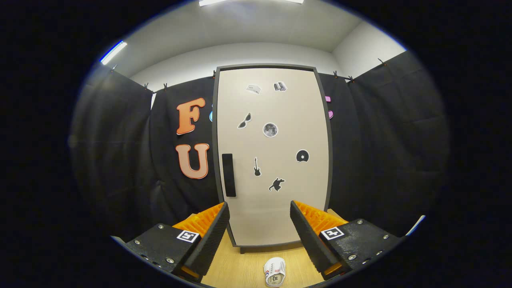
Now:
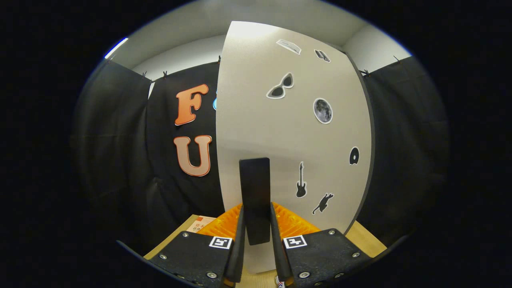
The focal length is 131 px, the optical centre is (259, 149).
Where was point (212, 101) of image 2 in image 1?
[208, 114]
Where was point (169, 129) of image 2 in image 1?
[172, 138]
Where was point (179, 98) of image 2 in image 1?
[179, 110]
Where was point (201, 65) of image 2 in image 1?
[198, 79]
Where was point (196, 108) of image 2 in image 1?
[195, 119]
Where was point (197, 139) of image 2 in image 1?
[196, 146]
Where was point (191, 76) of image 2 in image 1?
[190, 89]
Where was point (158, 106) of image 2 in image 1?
[160, 116]
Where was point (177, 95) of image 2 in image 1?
[178, 107]
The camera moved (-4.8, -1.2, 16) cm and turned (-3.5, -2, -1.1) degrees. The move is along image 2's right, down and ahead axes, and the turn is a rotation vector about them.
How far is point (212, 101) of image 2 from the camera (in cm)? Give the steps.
In image 1: (208, 114)
Lens distortion: too large to triangulate
Estimated depth ≈ 75.6 cm
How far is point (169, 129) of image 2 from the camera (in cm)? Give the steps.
In image 1: (172, 138)
Lens distortion: too large to triangulate
Estimated depth ≈ 77.0 cm
